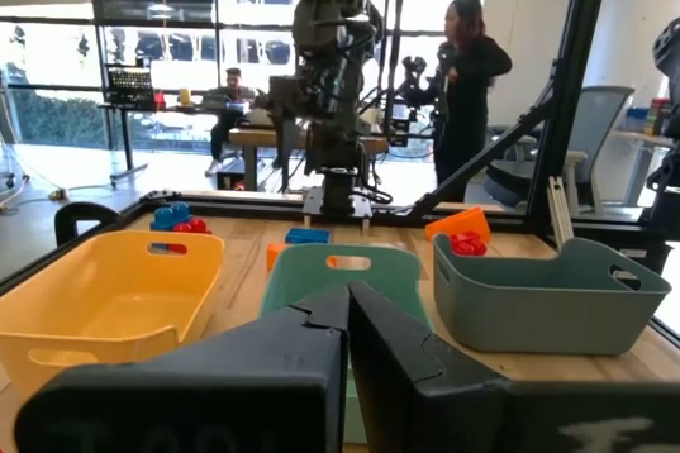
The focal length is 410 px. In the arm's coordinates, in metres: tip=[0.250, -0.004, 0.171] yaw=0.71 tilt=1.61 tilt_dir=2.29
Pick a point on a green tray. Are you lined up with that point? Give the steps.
Green tray: pixel (302, 275)
Where the gripper would land, going straight down: below the image
Error right in the image ≈ -0.012 m
Error up in the image ≈ 0.310 m
Image right, in the arm's axes = (cos(yaw), sin(yaw)) = (cos(0.71), sin(0.71)) = (0.758, 0.652)
Image up, in the arm's axes = (-sin(yaw), cos(yaw)) = (-0.652, 0.758)
Move = error right × image right + error up × image up = -0.012 × (0.758, 0.652) + 0.310 × (-0.652, 0.758) = (-0.211, 0.227) m
Goal = tip + move = (0.250, -0.004) + (-0.211, 0.227) = (0.039, 0.223) m
Length of the move = √((-0.211)² + 0.227²) = 0.310 m
Lined up (within 0.02 m)? 0.310 ≥ 0.02, so no
